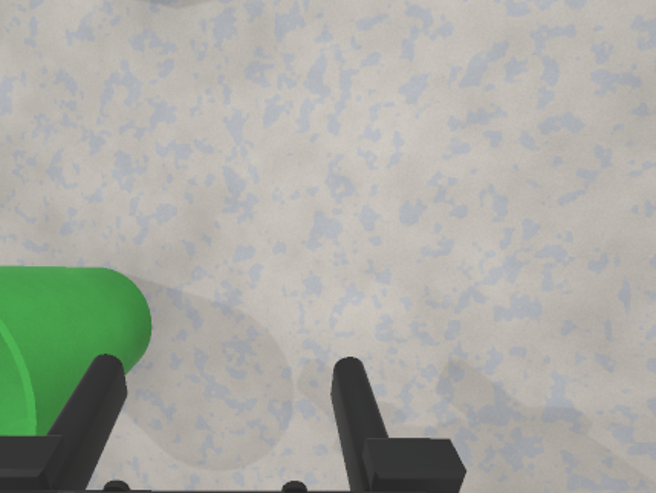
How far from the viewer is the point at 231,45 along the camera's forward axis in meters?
0.181

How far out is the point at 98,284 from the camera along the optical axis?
16.0 centimetres

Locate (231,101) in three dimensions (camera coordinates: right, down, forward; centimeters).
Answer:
(-4.9, -7.1, 18.2)

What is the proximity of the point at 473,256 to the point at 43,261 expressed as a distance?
22.7 centimetres

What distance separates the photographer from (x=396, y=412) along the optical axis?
19.0 cm

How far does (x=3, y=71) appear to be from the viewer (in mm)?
186

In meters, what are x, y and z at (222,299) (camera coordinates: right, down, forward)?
(-0.056, 0.028, 0.190)

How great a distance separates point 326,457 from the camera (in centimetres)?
19.3

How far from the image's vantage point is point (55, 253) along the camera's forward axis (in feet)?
0.630

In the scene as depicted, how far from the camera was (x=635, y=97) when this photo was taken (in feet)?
0.580

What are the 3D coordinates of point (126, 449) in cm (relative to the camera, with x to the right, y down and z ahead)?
(-11.6, 11.7, 19.8)

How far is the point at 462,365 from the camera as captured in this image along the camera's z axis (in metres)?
0.187

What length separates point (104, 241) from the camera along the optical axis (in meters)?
0.190
